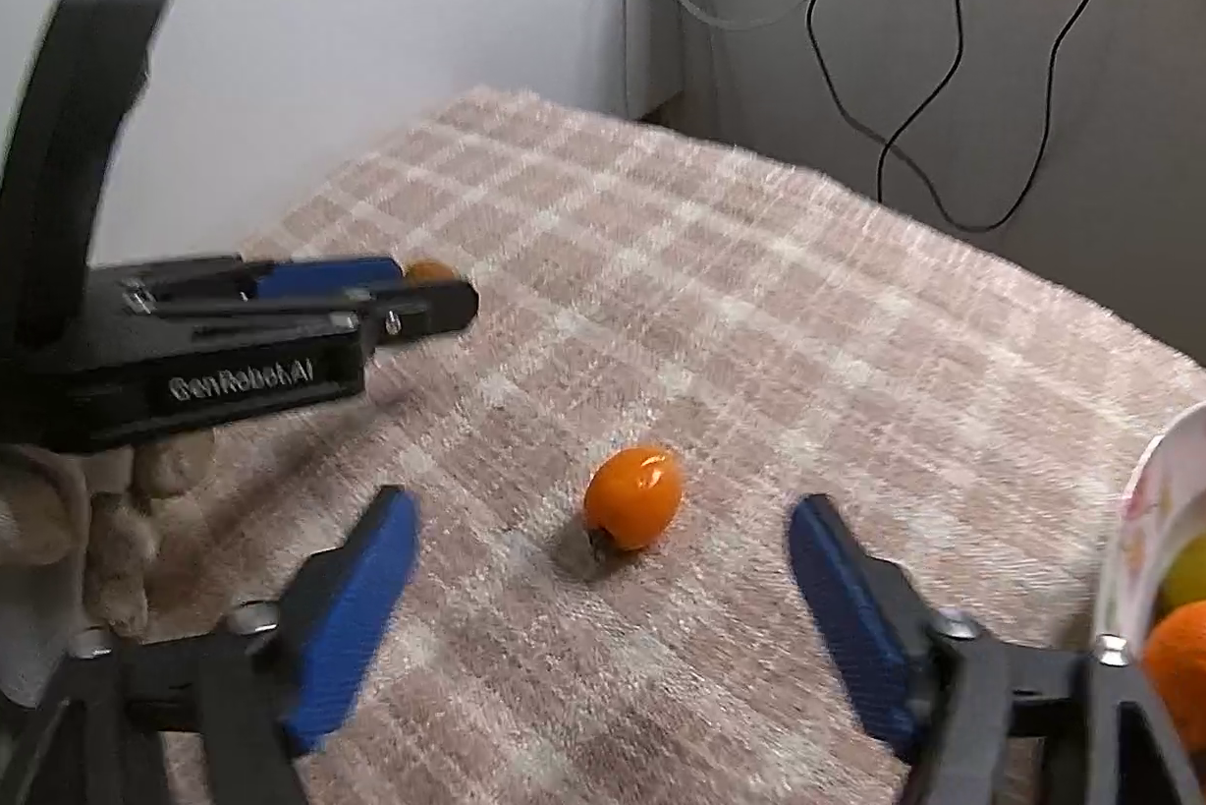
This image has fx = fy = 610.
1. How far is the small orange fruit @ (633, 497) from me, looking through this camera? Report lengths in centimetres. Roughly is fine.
Approximately 15 centimetres.
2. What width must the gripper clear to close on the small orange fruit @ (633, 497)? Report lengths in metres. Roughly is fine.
Probably around 0.03 metres.
